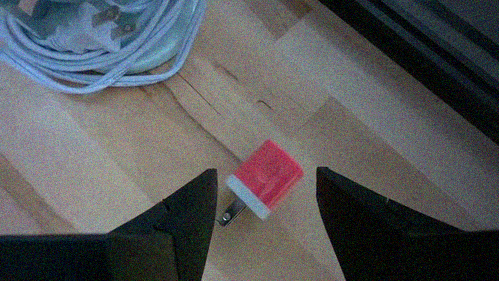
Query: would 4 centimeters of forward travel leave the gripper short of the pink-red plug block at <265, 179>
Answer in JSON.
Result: {"result": false}
